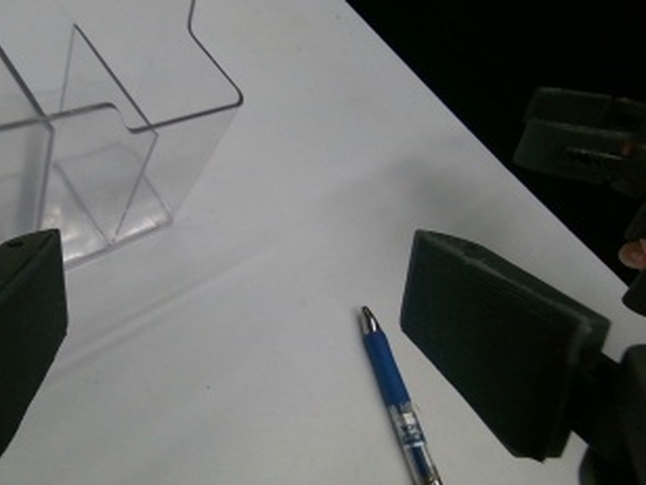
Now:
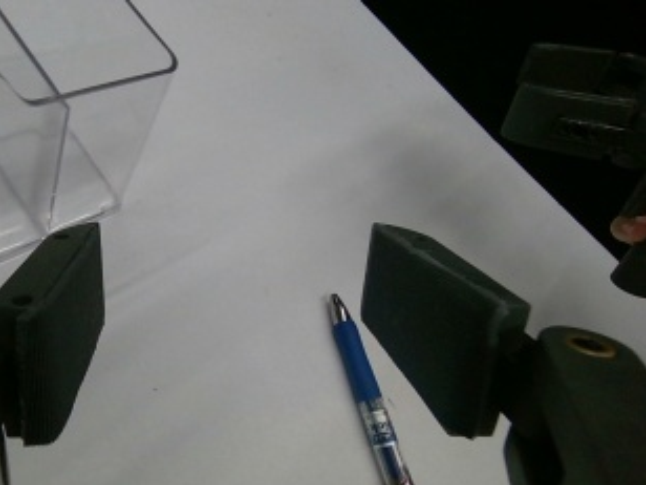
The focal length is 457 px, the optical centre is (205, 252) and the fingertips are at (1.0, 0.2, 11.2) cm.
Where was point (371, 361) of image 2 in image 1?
[401, 369]
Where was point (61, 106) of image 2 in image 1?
[152, 133]
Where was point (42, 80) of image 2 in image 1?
[134, 109]
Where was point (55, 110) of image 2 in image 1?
[146, 137]
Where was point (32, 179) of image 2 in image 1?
[99, 194]
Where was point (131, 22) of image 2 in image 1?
[199, 58]
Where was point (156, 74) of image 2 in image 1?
[226, 108]
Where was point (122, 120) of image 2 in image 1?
[192, 146]
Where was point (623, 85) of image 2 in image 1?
[620, 126]
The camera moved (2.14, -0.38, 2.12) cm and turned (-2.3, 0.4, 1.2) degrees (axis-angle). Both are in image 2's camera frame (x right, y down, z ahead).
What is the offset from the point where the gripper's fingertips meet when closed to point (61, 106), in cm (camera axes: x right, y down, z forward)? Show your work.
Match in image 1: (152, 133)
Lens distortion: small
Without the rotation = (152, 133) rotated by (2.3, -0.4, -1.2) degrees = (145, 114)
Disparity in x = 145 - 61 = 84 px
Pixels from centre = 145 - 205 = -60 px
Depth = (focal length * move right - pixels from centre * move ahead) / disparity = (457 * 2.14 - (-60) * 2.12) / 84 = (977.98 - (-127.2)) / 84 = 1105.18 / 84 = 13.2 cm
Right of the camera = (x - centre x) * depth / focal length = (61 - 205) * 13.2 / 457 = -4.2 cm
Down from the camera = (y - centre y) * depth / focal length = (106 - 252) * 13.2 / 457 = -4.2 cm
From the fingertips = (right, down, depth) - fingertips = (-4.2, -4.2, 13.2) - (1.0, 0.2, 11.2) = (-5.2, -4.4, 2.0) cm
Would closing now pinch that exact spot? no
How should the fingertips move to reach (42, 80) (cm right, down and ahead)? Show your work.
Match in image 1: (134, 109)
Lens distortion: small
Without the rotation = (134, 109) rotated by (2.3, -0.4, -1.2) degrees = (127, 90)
Disparity in x = 127 - 42 = 85 px
Pixels from centre = 127 - 205 = -78 px
Depth = (focal length * move right - pixels from centre * move ahead) / disparity = (457 * 2.14 - (-78) * 2.12) / 85 = (977.98 - (-165.36)) / 85 = 1143.34 / 85 = 13.5 cm
Right of the camera = (x - centre x) * depth / focal length = (42 - 205) * 13.5 / 457 = -4.8 cm
Down from the camera = (y - centre y) * depth / focal length = (80 - 252) * 13.5 / 457 = -5.1 cm
From the fingertips = (right, down, depth) - fingertips = (-4.8, -5.1, 13.5) - (1.0, 0.2, 11.2) = (-5.8, -5.3, 2.3) cm
Would closing now pinch that exact spot? no
